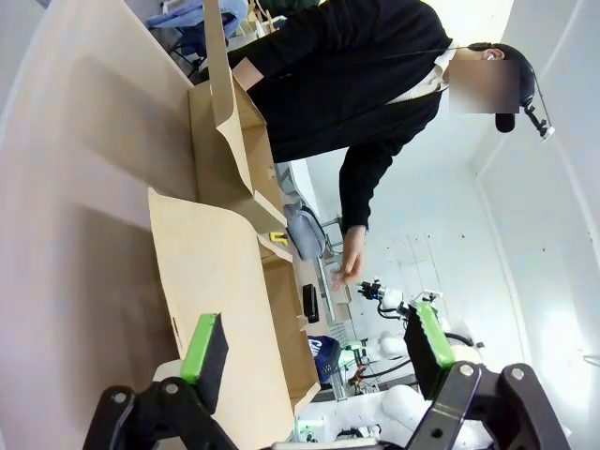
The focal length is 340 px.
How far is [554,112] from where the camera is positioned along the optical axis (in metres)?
2.31

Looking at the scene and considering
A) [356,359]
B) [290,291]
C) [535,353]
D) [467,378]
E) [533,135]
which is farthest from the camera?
[535,353]

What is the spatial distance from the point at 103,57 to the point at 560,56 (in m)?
3.20

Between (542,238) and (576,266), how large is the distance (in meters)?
0.54

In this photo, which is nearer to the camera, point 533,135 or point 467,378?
point 467,378

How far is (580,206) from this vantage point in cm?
226.4

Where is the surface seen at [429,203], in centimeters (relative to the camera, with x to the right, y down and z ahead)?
(158.9, -31.7, 394.5)

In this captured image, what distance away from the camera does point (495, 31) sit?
2.49 meters

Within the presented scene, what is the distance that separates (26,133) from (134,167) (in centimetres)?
15.1

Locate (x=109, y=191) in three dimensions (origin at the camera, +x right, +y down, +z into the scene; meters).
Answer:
(-0.186, -0.037, 0.297)

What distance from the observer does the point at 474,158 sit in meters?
3.86

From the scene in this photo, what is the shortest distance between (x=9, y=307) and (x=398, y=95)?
863 mm

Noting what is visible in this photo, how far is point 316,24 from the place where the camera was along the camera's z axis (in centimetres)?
66.7

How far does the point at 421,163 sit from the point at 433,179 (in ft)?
1.28

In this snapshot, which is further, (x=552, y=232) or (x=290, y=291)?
(x=552, y=232)

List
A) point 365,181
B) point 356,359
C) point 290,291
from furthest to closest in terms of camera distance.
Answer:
point 356,359
point 365,181
point 290,291

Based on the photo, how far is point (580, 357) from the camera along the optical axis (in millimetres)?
2374

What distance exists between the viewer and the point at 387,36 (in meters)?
0.69

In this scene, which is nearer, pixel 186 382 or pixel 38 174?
pixel 186 382

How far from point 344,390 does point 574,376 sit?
2624 millimetres

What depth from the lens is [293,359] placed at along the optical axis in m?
0.54

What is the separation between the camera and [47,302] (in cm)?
19.5

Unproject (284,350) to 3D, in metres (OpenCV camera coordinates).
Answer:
(-0.025, 0.201, 0.545)
